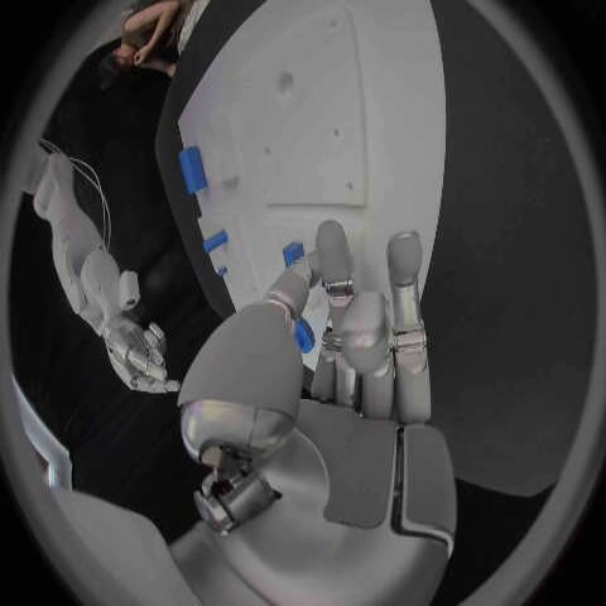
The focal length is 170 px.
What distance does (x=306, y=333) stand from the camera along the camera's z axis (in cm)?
22.2
